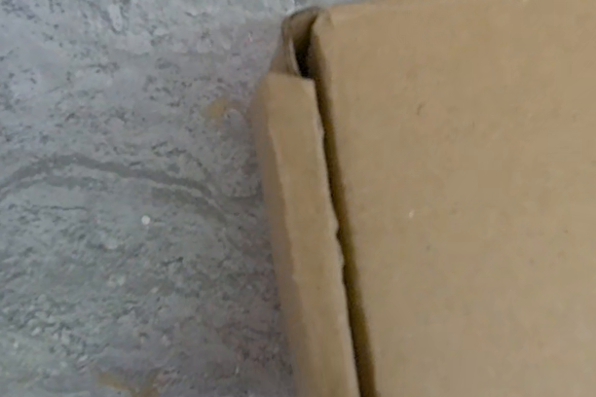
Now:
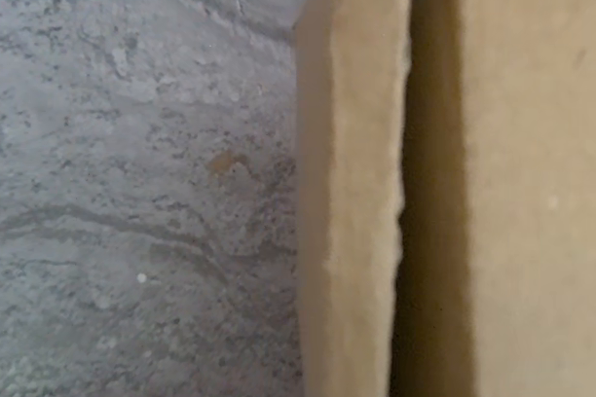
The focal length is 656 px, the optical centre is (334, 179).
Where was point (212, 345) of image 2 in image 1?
[215, 282]
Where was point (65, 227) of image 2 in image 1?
[73, 174]
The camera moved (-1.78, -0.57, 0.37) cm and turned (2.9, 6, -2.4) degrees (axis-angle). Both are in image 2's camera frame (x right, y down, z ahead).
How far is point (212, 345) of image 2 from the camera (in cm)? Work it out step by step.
Same point in image 1: (215, 282)
Lens distortion: small, but non-square pixels can throw off triangulation
Depth ≈ 14.4 cm
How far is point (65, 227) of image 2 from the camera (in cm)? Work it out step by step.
Same point in image 1: (73, 174)
Lens distortion: small
With the camera's turn undone = (73, 174) rotated by (-2.9, -6, 2.4) degrees = (-11, 195)
Shift in x = -11 − 65 = -76 px
Pixels from centre = -11 − 334 = -345 px
Depth = (focal length × move right − pixels from centre × move ahead) ÷ shift = (656 × (-1.78) − (-345) × 0.37) ÷ (-76) = (-1167.68 − (-127.65)) ÷ (-76) = -1040.03 ÷ (-76) = 13.7 cm
